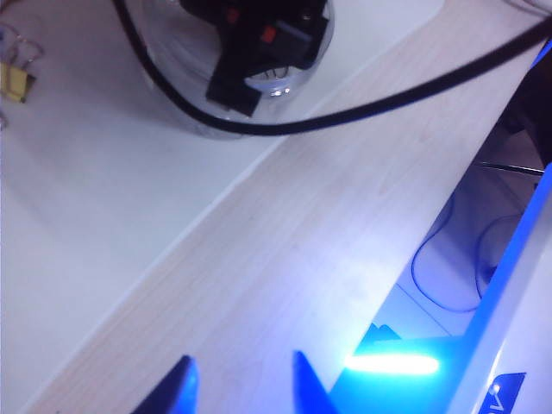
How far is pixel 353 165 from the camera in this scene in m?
0.350

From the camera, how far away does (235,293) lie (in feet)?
0.935

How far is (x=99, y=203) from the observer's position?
0.212 meters

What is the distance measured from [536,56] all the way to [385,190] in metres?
0.322

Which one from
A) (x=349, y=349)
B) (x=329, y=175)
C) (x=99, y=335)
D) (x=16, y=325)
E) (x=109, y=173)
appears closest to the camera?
(x=16, y=325)

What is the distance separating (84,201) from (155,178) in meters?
0.038

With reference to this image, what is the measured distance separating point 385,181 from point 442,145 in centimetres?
8.6

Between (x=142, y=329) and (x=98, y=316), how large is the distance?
64 millimetres

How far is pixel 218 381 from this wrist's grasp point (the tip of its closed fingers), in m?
0.194

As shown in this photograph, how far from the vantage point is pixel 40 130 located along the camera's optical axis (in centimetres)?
20.9

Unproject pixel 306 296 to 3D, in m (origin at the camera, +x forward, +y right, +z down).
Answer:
(0.305, 0.018, 0.069)

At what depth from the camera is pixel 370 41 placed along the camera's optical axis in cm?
30.7

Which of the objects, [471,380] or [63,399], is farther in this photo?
[471,380]

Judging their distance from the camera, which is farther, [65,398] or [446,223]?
[446,223]

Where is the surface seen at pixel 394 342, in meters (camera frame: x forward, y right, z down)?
(0.727, 0.205, 0.249)

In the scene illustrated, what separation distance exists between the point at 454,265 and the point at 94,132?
1.289 m

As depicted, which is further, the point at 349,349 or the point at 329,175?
the point at 329,175

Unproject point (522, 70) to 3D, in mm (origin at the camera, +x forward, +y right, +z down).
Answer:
(475, 288, -167)

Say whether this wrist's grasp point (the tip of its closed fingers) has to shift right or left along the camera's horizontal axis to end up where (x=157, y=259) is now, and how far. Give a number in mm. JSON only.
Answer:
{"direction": "left", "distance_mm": 60}

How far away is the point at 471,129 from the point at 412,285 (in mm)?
887

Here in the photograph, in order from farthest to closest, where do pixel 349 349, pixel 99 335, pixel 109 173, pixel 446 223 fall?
1. pixel 446 223
2. pixel 349 349
3. pixel 99 335
4. pixel 109 173

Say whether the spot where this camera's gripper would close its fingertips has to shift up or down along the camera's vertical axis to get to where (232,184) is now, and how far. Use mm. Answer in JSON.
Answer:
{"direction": "up", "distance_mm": 53}

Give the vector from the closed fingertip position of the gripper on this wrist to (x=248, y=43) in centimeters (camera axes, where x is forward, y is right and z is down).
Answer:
(3.3, -0.2, -9.1)

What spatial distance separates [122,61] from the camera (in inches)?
9.16

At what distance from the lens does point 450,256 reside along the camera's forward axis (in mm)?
1298

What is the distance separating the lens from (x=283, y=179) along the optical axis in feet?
1.051

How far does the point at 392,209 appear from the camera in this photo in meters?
0.355
